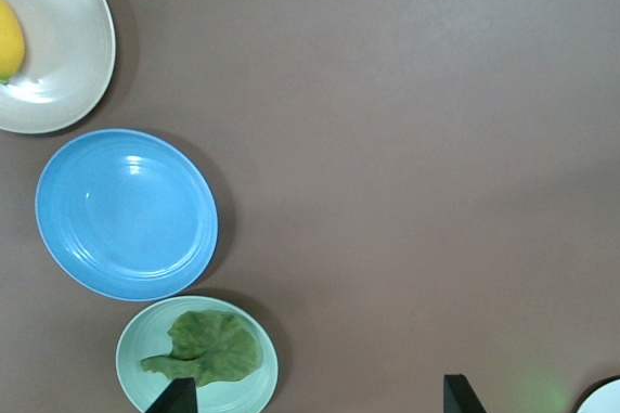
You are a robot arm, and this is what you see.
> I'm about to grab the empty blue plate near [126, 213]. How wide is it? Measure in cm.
19.6
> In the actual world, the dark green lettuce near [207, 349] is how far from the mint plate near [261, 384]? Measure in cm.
8.2
